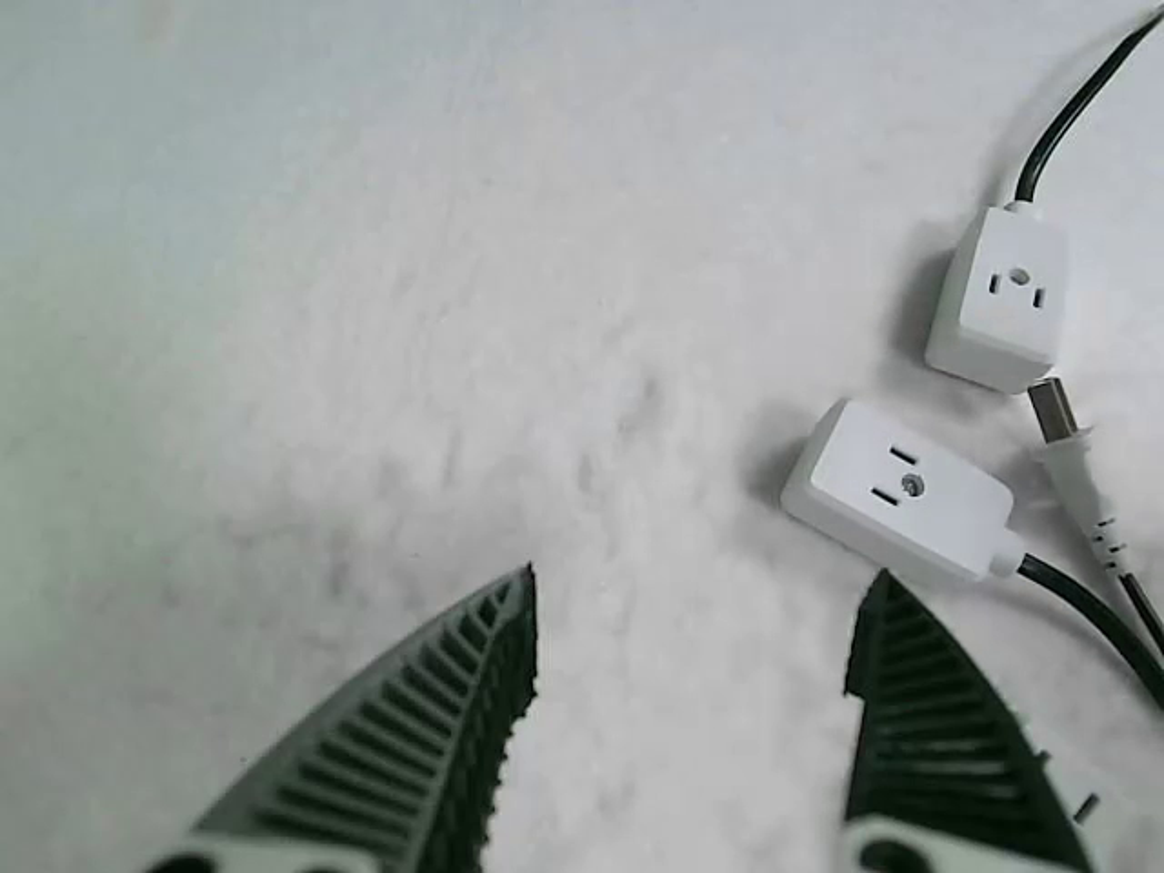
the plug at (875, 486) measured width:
3.2 cm
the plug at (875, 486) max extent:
5.9 cm
